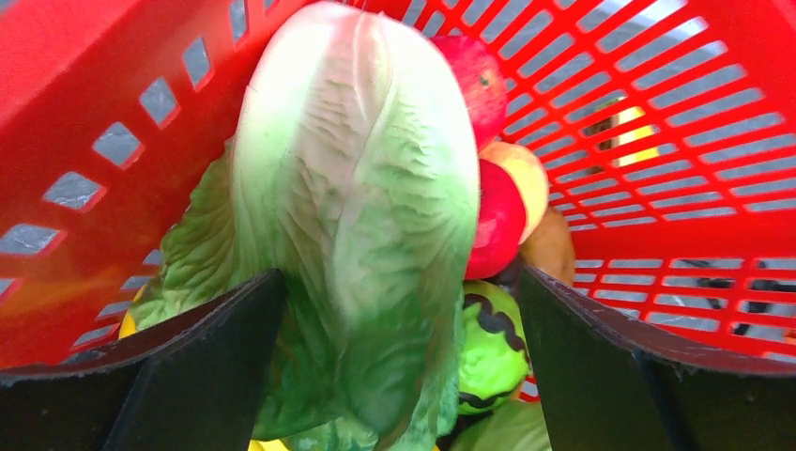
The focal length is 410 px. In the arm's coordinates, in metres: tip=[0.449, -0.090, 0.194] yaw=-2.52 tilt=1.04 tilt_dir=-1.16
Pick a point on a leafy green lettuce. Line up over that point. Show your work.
Leafy green lettuce: pixel (357, 216)
Going straight down, the gripper lands at: (399, 277)
Error right in the picture ≈ -0.019 m
Error up in the picture ≈ 0.020 m
Picture right, in the arm's axes = (cos(yaw), sin(yaw)) = (cos(-2.52), sin(-2.52)) = (-0.813, -0.582)
Picture up, in the arm's axes = (-sin(yaw), cos(yaw)) = (0.582, -0.813)
Move = error right × picture right + error up × picture up = -0.019 × (-0.813, -0.582) + 0.020 × (0.582, -0.813) = (0.027, -0.005) m
Target = tip + move = (0.449, -0.090) + (0.027, -0.005) = (0.476, -0.095) m
Distance to move = √(0.027² + (-0.005)²) = 0.027 m
Lined up before the move (within 0.02 m)? 0.027 ≥ 0.02, so no
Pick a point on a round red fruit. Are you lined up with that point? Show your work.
Round red fruit: pixel (496, 221)
Going straight down, the gripper lands at: (399, 277)
Error right in the picture ≈ 0.071 m
Error up in the picture ≈ 0.029 m
Picture right, in the arm's axes = (cos(yaw), sin(yaw)) = (cos(-2.52), sin(-2.52)) = (-0.813, -0.582)
Picture up, in the arm's axes = (-sin(yaw), cos(yaw)) = (0.582, -0.813)
Move = error right × picture right + error up × picture up = 0.071 × (-0.813, -0.582) + 0.029 × (0.582, -0.813) = (-0.041, -0.065) m
Target = tip + move = (0.449, -0.090) + (-0.041, -0.065) = (0.408, -0.155) m
Distance to move = √((-0.041)² + (-0.065)²) = 0.077 m
Lined up (within 0.02 m)? 0.077 ≥ 0.02, so no
